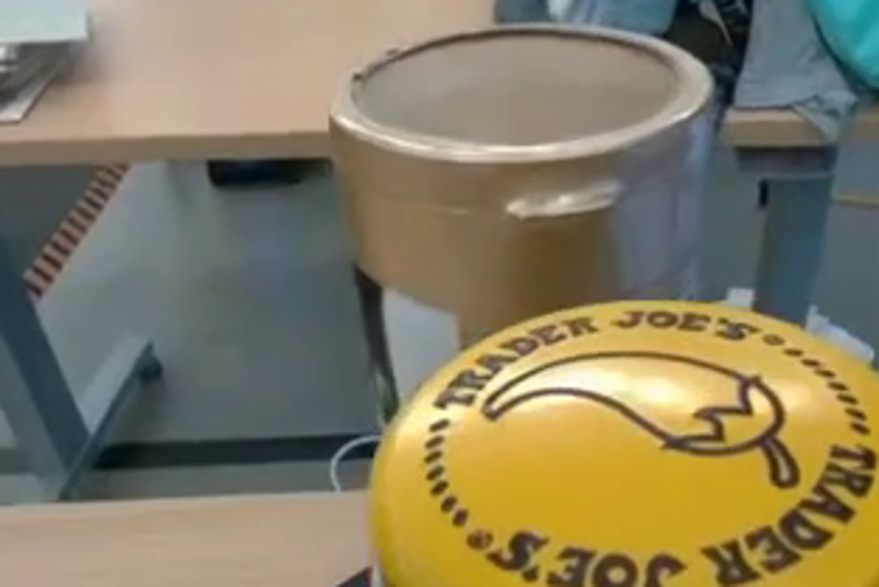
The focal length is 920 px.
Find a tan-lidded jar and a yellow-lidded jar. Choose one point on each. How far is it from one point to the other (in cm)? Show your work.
Tan-lidded jar: pixel (520, 175), depth ≈ 12.5 cm
Yellow-lidded jar: pixel (658, 520), depth ≈ 7.3 cm
Offset in the image plane ≈ 4.3 cm
Depth offset = 12.5 - 7.3 = 5.2 cm
Total distance = √(offset in the image plane² + depth offset²) = √(4.3² + 5.2²) = 6.7 cm
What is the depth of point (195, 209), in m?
2.409
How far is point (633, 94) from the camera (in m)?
0.147
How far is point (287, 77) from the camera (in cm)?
93.9
